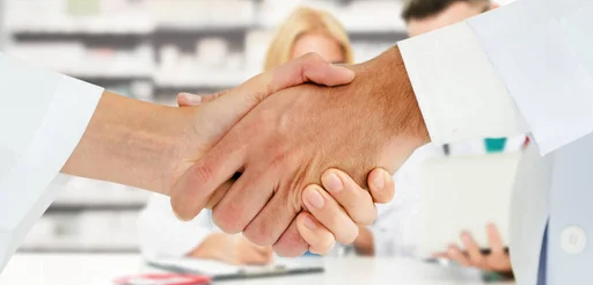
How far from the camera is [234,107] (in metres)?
1.25

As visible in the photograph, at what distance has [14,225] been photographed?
3.40 feet

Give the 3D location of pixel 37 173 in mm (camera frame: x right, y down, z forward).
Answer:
(-387, 46, 1072)

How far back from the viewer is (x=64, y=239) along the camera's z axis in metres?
4.90

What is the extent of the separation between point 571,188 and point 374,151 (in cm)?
29

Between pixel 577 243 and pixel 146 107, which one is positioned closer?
pixel 577 243

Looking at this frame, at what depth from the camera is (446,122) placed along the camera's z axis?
98 centimetres

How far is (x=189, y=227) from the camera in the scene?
2.69 meters

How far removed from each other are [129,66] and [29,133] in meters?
3.89

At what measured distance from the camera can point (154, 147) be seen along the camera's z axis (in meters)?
1.20

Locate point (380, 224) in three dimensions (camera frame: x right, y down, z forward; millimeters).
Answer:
(409, 398, 3531)

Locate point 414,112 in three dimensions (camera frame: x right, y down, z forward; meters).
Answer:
(0.17, -0.04, 1.03)

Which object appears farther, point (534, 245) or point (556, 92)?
point (534, 245)

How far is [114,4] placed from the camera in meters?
4.83

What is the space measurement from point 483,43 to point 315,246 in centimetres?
47

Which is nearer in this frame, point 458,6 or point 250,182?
point 250,182

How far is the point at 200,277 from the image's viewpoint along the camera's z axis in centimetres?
180

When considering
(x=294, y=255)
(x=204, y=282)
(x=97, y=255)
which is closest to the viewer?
(x=294, y=255)

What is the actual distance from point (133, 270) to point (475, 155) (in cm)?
106

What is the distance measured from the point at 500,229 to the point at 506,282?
0.16 metres

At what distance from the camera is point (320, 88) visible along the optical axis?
1.18 m

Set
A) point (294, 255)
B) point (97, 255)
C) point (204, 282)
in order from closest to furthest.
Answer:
point (294, 255)
point (204, 282)
point (97, 255)

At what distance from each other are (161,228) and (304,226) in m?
1.64
